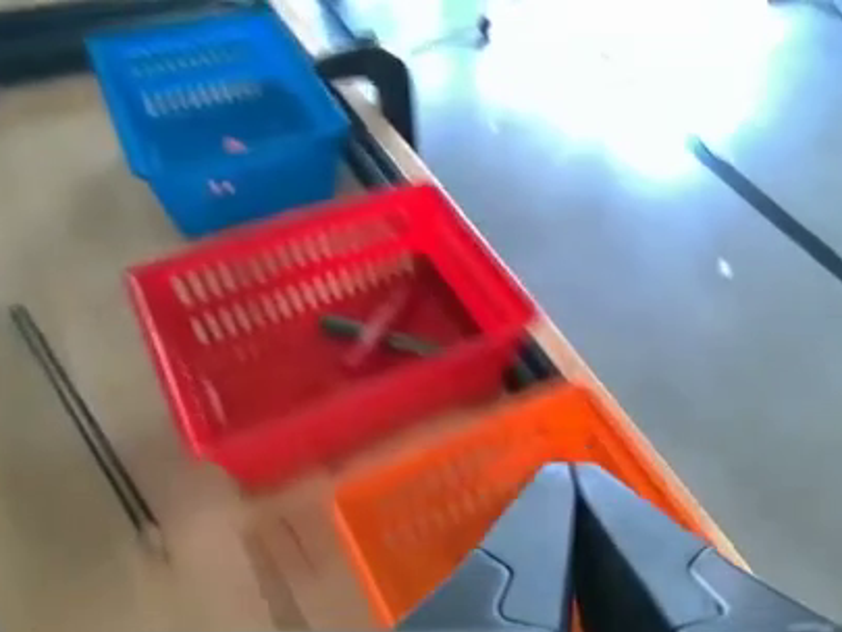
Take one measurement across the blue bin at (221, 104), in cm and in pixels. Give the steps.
Actual size ≈ 11.6 cm
Opposite edges: (121, 144), (323, 82)
Size in the image = √((323 - 121)² + (144 - 82)²) = 211 px
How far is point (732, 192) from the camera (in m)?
1.807
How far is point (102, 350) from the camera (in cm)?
33.4
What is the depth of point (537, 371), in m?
0.323
